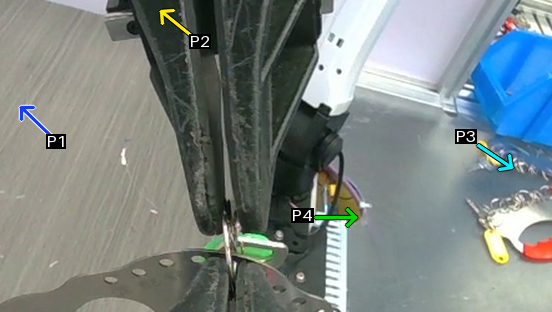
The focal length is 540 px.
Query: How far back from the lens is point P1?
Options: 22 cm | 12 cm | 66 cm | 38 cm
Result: 66 cm
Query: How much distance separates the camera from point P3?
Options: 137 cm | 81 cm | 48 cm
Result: 81 cm
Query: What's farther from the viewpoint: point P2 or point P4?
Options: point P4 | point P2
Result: point P4
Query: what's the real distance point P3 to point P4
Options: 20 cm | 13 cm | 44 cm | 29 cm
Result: 29 cm
